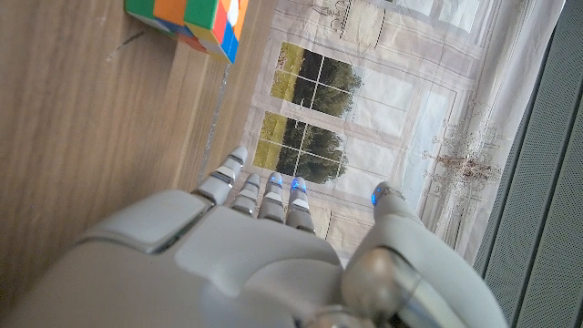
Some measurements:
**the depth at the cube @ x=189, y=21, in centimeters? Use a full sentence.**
The camera sees the cube @ x=189, y=21 at a depth of 12.2 cm.

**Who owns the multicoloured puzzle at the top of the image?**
The photograph does not indicate who owns the puzzle.

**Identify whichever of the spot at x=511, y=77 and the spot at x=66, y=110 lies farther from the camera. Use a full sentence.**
Comparing the spot at x=66, y=110 and the spot at x=511, y=77, the more distant object is the spot at x=511, y=77.

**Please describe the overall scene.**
A grey robotic hand extends over a wooden surface and a sheet of material printed with windows and trees. A colourful puzzle cube is partly visible at the top, and a grey textured surface lies along the right side.

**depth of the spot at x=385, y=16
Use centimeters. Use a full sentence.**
The distance between the lens and the spot at x=385, y=16 is 58.7 cm.

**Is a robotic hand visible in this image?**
Yes, it is.

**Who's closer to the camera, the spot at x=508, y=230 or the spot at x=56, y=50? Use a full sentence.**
Measured from the camera, the closer of the spot at x=508, y=230 and the spot at x=56, y=50 is the spot at x=56, y=50.

